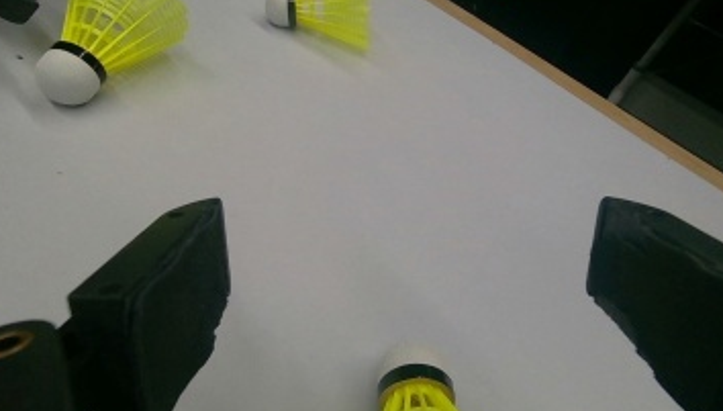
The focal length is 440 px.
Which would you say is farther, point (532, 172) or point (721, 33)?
point (721, 33)

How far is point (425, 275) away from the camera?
0.216 meters

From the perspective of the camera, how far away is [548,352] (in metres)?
0.206

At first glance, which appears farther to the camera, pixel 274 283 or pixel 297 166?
pixel 297 166

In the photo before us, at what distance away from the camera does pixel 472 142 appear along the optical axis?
0.311 metres

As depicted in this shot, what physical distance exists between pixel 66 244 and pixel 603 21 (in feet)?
5.917

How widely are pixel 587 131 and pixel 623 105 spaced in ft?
4.625

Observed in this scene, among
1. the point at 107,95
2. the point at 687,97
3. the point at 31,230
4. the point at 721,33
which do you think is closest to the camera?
the point at 31,230

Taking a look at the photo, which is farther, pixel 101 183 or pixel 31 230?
pixel 101 183

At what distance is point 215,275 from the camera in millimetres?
88

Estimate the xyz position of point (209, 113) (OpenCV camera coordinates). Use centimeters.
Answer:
(-8.6, -5.2, 25.1)

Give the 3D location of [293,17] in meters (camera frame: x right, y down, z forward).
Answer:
(-0.052, -0.143, 0.333)

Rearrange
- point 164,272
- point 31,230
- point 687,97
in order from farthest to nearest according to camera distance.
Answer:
point 687,97 > point 31,230 > point 164,272

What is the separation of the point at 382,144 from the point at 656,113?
159.1cm

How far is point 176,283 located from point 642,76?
1772 mm

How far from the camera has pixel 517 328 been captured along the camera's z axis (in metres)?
0.210

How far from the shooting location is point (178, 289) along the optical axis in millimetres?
73

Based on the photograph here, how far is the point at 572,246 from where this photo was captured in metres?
0.264

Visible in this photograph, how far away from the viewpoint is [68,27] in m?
0.217

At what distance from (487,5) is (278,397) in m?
2.006

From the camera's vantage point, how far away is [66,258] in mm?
170

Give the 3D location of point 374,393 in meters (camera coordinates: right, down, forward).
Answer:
(0.005, 0.071, 0.170)

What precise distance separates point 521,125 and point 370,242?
197 mm
